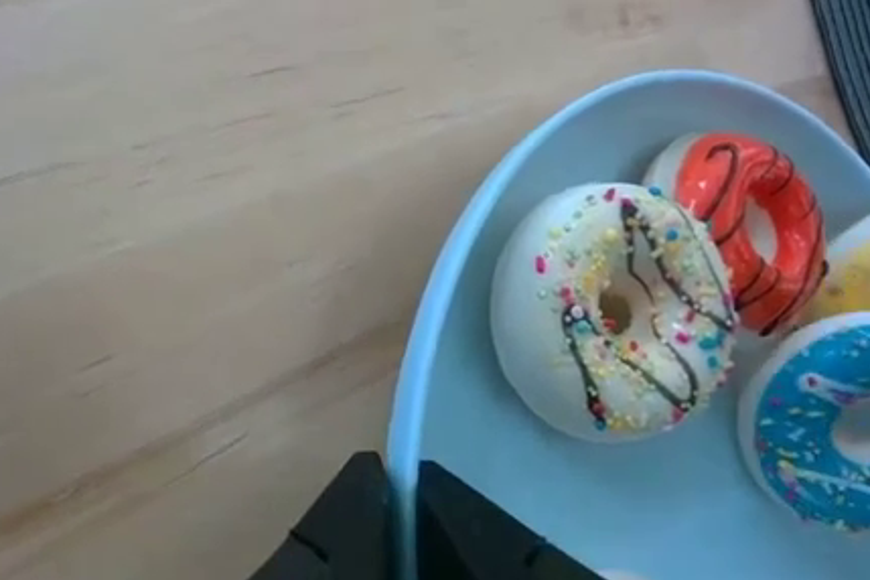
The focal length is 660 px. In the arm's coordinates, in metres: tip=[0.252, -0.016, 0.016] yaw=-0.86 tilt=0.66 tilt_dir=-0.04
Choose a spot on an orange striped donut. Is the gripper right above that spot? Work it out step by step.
Orange striped donut: pixel (755, 213)
Where the gripper would land: (362, 482)
Offset right in the picture ≈ 0.077 m
Offset up in the picture ≈ 0.054 m
Picture right, in the arm's axes = (cos(yaw), sin(yaw)) = (cos(-0.86), sin(-0.86)) = (0.652, -0.758)
Picture up, in the arm's axes = (-sin(yaw), cos(yaw)) = (0.758, 0.652)
Move = offset right × picture right + offset up × picture up = 0.077 × (0.652, -0.758) + 0.054 × (0.758, 0.652) = (0.091, -0.023) m
Goal = tip + move = (0.252, -0.016) + (0.091, -0.023) = (0.343, -0.039) m
Length of the move = √(0.091² + (-0.023)²) = 0.094 m
Lined up (within 0.02 m)? 0.094 ≥ 0.02, so no
